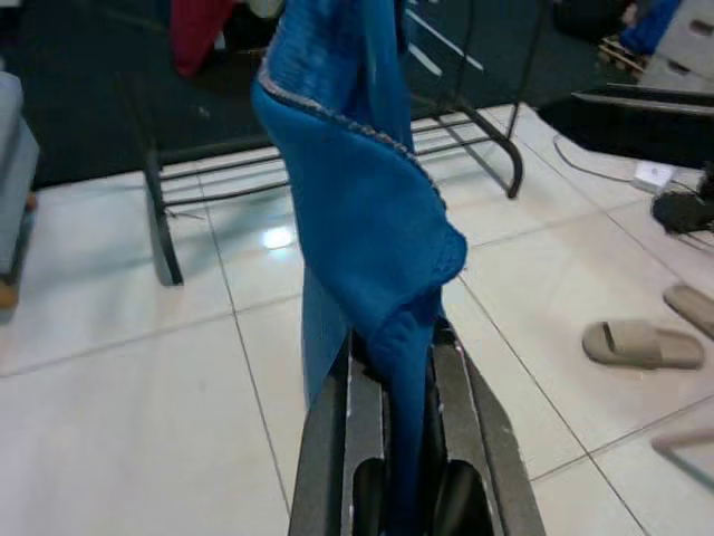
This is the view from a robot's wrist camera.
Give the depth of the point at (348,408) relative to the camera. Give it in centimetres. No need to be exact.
7 centimetres.

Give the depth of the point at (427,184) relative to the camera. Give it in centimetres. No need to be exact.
8 centimetres.

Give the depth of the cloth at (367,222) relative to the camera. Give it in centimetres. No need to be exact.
8 centimetres.

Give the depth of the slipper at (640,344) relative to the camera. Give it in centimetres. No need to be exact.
92 centimetres.

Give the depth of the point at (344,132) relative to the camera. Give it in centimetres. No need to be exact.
8 centimetres.

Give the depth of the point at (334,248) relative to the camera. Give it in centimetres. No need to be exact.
8 centimetres.

